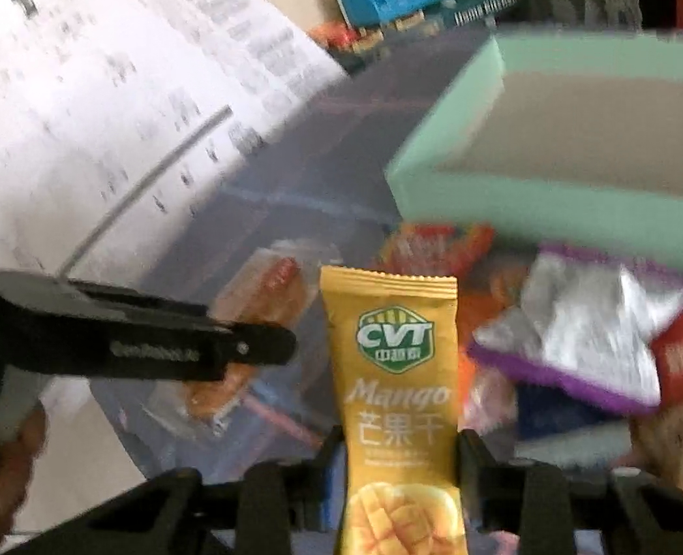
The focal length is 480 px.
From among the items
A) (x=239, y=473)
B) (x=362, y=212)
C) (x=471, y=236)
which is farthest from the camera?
(x=362, y=212)

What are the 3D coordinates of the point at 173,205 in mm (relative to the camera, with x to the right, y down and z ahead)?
(-207, -90, 570)

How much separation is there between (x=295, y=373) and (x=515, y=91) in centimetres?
34.5

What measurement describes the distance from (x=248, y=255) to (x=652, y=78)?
0.408 m

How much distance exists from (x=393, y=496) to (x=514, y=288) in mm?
174

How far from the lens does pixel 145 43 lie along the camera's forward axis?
1.989ft

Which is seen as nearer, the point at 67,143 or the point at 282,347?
the point at 282,347

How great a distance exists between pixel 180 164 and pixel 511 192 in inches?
17.60

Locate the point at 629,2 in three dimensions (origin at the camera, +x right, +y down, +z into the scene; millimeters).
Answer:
(562, -589, 752)

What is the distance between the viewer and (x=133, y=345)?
0.460 ft

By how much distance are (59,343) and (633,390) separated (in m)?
0.209

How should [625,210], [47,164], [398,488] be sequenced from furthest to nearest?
[47,164] > [625,210] > [398,488]

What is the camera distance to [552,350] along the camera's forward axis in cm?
19.4

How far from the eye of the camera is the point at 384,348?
0.383 feet

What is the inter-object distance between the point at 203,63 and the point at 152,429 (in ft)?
1.701

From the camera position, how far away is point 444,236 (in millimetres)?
323

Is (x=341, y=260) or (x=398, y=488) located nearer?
(x=398, y=488)

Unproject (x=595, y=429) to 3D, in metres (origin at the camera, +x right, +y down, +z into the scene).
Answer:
(0.114, 0.068, 0.190)

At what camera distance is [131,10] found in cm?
60.8

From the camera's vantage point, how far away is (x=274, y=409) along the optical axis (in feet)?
0.965

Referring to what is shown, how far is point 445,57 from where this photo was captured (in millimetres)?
577

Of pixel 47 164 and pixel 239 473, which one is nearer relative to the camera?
pixel 239 473

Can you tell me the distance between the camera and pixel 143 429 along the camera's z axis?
0.337 meters
